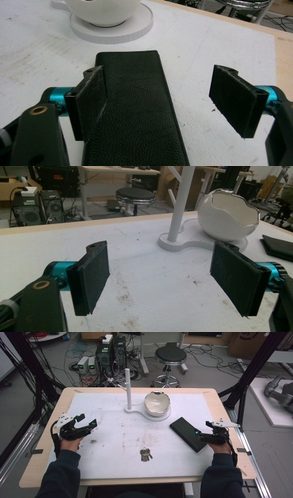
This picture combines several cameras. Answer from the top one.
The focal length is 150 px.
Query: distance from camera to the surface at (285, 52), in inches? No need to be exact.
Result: 11 inches.
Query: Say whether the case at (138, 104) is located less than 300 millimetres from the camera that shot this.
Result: Yes.
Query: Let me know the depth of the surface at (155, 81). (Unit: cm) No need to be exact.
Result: 19 centimetres.
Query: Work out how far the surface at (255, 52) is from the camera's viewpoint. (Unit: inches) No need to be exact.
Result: 10 inches.
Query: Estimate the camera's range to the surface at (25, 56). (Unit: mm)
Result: 234 millimetres.
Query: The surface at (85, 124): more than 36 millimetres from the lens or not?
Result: Yes.
